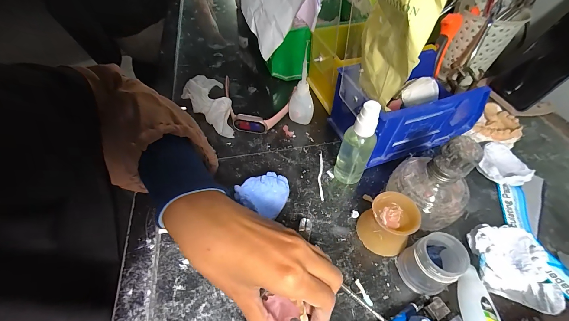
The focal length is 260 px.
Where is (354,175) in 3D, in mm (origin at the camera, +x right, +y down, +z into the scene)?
(85, 18, 315)

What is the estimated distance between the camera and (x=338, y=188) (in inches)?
12.39

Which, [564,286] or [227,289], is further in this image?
[564,286]

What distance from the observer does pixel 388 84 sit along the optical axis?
244 millimetres

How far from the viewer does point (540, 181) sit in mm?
323

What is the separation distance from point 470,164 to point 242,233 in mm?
201

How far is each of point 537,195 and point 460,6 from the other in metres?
0.28

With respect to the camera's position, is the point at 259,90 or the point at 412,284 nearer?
the point at 412,284

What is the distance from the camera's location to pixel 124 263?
0.845 ft

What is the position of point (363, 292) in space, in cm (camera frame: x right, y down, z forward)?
(7.4, 12.3, 24.1)

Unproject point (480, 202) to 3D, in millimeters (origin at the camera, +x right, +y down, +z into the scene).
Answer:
(234, 50, 310)

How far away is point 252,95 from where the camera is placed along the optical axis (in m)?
0.43

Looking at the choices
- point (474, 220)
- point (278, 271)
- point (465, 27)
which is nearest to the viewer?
point (278, 271)

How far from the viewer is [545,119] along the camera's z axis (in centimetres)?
40.4

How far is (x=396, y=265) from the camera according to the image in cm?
25.9

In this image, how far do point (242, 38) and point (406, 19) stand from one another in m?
0.59

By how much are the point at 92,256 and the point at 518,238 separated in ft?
1.48

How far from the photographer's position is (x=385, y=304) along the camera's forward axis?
0.24 metres

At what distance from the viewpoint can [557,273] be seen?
0.24 m

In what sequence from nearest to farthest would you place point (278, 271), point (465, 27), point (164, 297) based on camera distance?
1. point (278, 271)
2. point (164, 297)
3. point (465, 27)

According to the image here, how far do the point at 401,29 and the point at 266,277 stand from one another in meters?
0.21

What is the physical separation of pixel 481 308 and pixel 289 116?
29.8 cm

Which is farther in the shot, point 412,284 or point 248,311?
point 412,284
